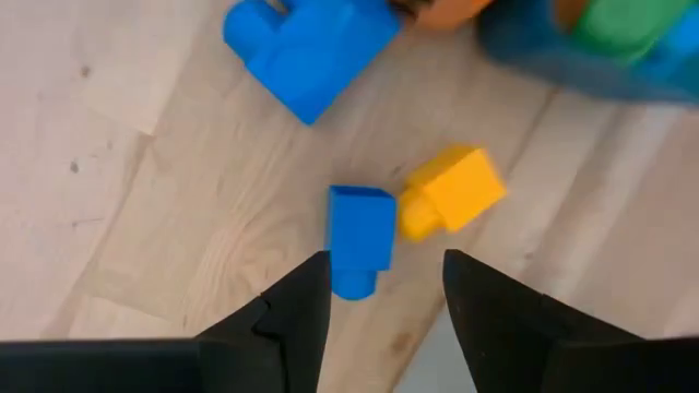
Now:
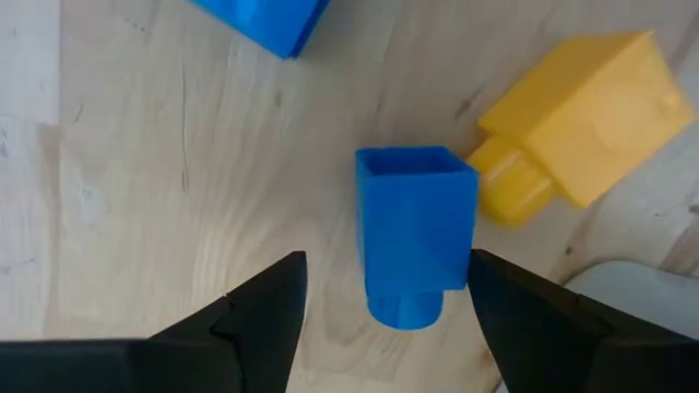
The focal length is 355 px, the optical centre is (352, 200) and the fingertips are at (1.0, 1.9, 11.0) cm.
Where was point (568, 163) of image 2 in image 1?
[445, 206]
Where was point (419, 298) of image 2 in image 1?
[360, 274]
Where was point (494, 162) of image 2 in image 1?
[409, 200]
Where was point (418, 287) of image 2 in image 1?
[362, 266]
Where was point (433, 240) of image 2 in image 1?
[370, 235]
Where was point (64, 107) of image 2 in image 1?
[159, 126]
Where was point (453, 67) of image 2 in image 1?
[393, 146]
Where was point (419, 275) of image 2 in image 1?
[363, 258]
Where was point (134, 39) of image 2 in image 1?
[217, 100]
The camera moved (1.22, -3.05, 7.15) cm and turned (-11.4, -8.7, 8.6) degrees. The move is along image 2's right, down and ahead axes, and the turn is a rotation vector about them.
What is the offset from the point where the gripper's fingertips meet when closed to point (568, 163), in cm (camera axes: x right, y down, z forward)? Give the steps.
Same point in image 1: (445, 206)
Lens distortion: small
With the camera's turn undone = (445, 206) rotated by (11.4, 8.7, -8.6) degrees = (502, 114)
Parallax in x = 502 − 568 = -66 px
Pixels from centre = 502 − 352 = 150 px
Depth = (focal length × move right − pixels from centre × move ahead) ÷ parallax = (355 × 1.22 − 150 × 7.15) ÷ (-66) = (433.1 − 1072.5) ÷ (-66) = -639.4 ÷ (-66) = 9.7 cm
Right of the camera = (x − centre x) × depth ÷ focal length = (568 − 352) × 9.7 ÷ 355 = 5.9 cm
Down from the camera = (y − centre y) × depth ÷ focal length = (163 − 200) × 9.7 ÷ 355 = -1.0 cm
Offset = (right, down, depth) − fingertips = (5.9, -1.0, 9.7) − (1.0, 1.9, 11.0) = (4.9, -2.9, -1.3) cm
If I closed now, would that point be between the fingertips? no
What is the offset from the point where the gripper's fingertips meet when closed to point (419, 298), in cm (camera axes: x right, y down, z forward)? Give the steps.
Same point in image 1: (360, 274)
Lens distortion: small
With the camera's turn undone = (360, 274) rotated by (11.4, 8.7, -8.6) degrees = (420, 197)
Parallax in y = 197 − 298 = -101 px
Pixels from centre = 197 − 200 = -3 px
Depth = (focal length × move down − pixels from centre × move ahead) ÷ parallax = (355 × (-3.05) − (-3) × 7.15) ÷ (-101) = (-1082.75 − (-21.45)) ÷ (-101) = -1061.3 ÷ (-101) = 10.5 cm
Right of the camera = (x − centre x) × depth ÷ focal length = (419 − 352) × 10.5 ÷ 355 = 2.0 cm
Down from the camera = (y − centre y) × depth ÷ focal length = (298 − 200) × 10.5 ÷ 355 = 2.9 cm
Offset = (right, down, depth) − fingertips = (2.0, 2.9, 10.5) − (1.0, 1.9, 11.0) = (1.0, 1.0, -0.5) cm
If I closed now, would that point be between the fingertips? yes
